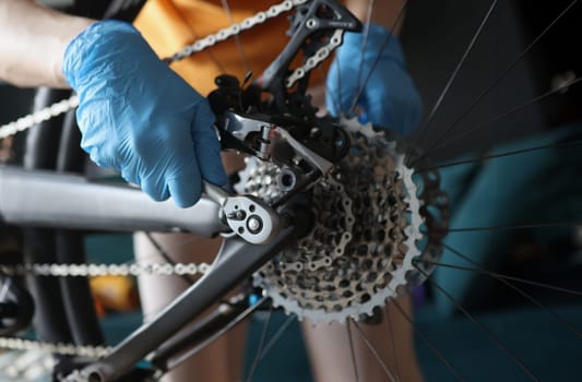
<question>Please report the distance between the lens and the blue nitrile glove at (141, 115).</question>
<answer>I'd estimate 78.1 cm.</answer>
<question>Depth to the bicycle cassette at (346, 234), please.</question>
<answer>Roughly 82.9 cm from the viewpoint.</answer>
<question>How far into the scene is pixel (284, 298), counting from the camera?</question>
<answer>The depth is 86.3 cm.</answer>
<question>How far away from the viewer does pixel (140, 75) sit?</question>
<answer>The camera is 78.9 cm from pixel (140, 75).</answer>
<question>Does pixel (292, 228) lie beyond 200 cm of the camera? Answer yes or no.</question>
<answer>no</answer>
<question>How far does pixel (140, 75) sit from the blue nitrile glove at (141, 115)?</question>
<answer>Straight line: 3.1 cm.</answer>
